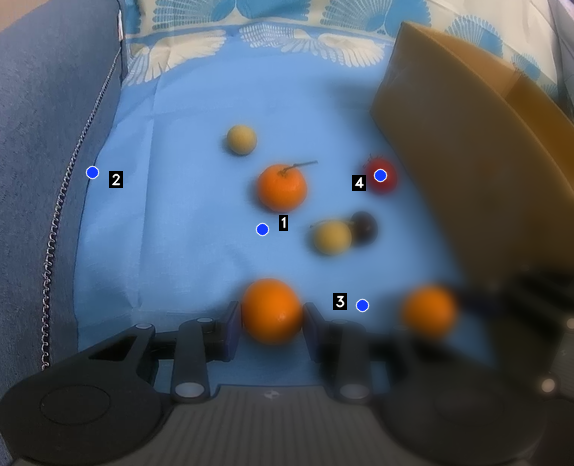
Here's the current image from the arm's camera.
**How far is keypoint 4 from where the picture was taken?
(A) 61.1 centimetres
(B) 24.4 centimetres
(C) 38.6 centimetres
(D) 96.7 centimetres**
(B)

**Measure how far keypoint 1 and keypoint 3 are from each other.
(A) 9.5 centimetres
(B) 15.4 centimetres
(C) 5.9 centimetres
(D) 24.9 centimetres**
(A)

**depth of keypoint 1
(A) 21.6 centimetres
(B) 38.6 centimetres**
(A)

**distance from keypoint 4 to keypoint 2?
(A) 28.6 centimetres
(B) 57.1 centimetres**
(A)

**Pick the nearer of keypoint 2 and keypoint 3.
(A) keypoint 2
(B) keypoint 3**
(B)

